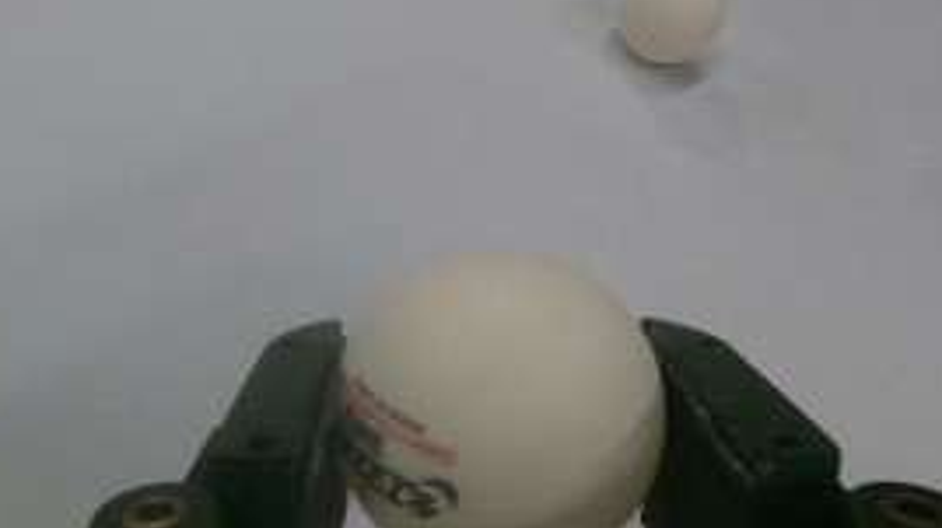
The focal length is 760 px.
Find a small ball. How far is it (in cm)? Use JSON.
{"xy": [674, 5], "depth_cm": 27.2}
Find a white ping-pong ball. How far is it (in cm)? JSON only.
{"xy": [499, 417], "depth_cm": 6.8}
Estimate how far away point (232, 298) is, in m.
0.214
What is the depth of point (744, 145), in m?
0.286
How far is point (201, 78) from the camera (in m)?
0.253
